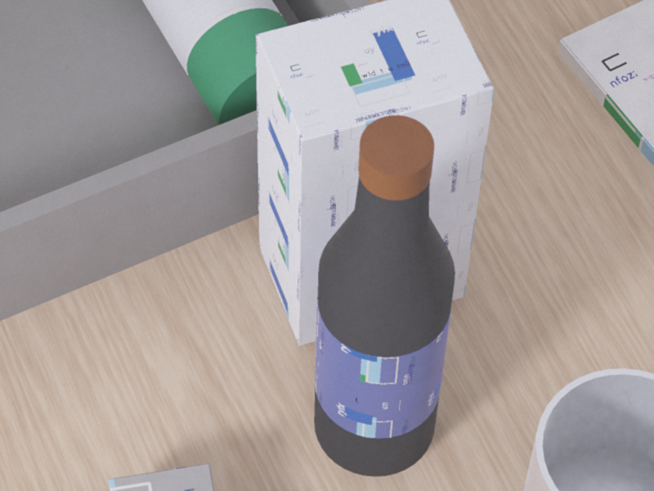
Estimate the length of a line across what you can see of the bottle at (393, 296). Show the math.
Real size ~ 5.8 cm
Endpoints: (318, 289), (451, 302)
Apparent size = sqrt((451 - 318)**2 + (302 - 289)**2) = 134 px
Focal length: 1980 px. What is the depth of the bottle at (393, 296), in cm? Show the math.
Distance from the camera = focal length * real size / apparent size = 1980 * 5.8 / 134 = 85.7 cm
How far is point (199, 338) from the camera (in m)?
1.007
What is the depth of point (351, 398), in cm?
90.6
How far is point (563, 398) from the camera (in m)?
0.906
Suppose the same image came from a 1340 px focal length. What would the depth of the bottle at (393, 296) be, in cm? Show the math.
Distance from the camera = focal length * real size / apparent size = 1340 * 5.8 / 134 = 58.0 cm
